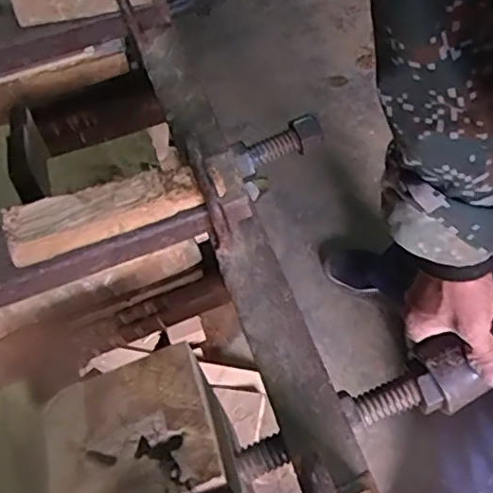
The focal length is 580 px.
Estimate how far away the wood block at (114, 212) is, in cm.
48.5
